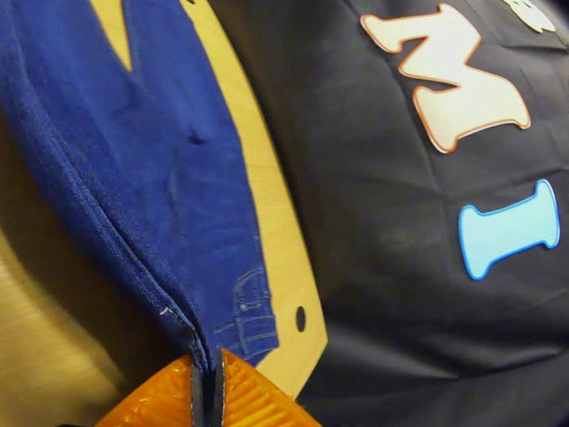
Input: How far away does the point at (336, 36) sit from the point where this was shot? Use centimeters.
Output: approximately 55.9 centimeters
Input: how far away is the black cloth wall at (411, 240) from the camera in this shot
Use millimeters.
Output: approximately 583 millimeters
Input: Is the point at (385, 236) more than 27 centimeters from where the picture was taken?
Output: yes
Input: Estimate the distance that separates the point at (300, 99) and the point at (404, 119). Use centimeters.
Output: approximately 23.5 centimeters
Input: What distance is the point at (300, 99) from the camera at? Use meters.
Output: approximately 0.624 meters
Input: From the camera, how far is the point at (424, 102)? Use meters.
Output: approximately 0.537 meters
